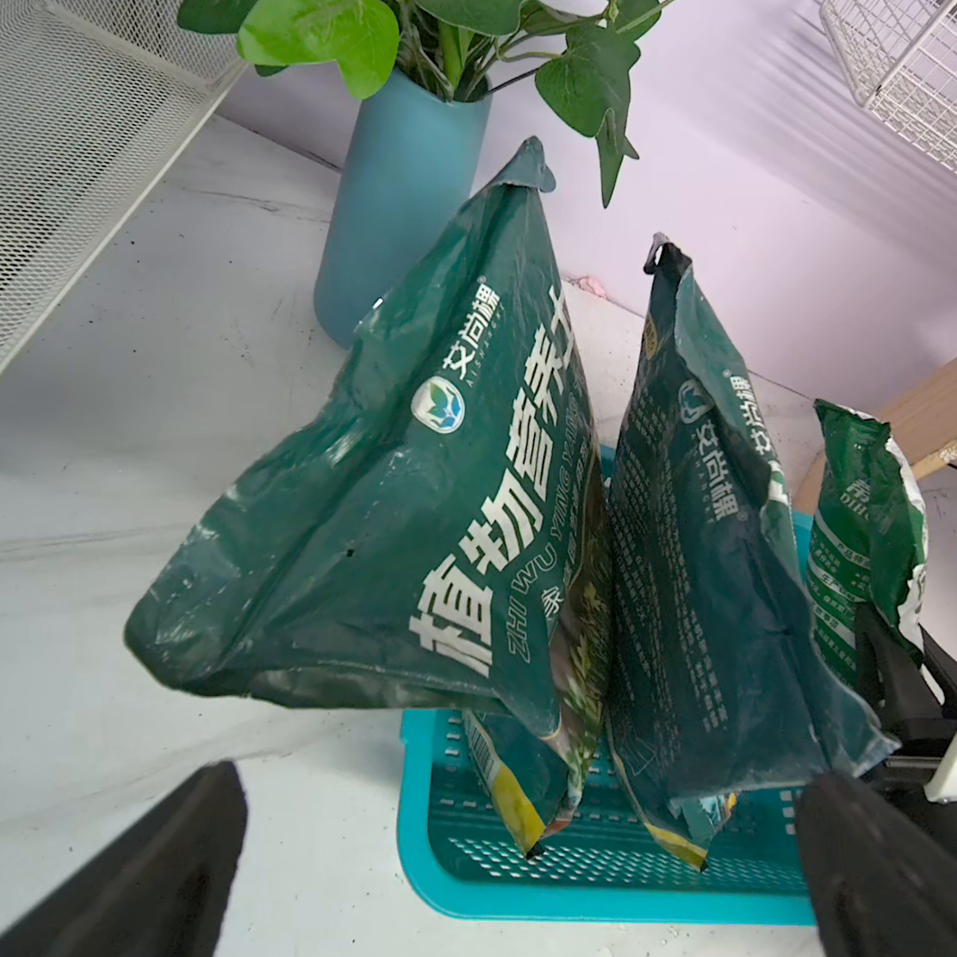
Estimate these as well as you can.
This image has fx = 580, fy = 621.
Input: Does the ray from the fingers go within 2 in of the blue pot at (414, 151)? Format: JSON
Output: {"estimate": false}
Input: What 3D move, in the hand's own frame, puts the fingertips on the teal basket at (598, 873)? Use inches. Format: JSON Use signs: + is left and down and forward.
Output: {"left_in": -1.3, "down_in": 8.6, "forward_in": 4.6}
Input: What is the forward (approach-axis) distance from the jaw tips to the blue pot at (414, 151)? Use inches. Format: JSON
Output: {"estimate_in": 13.1}
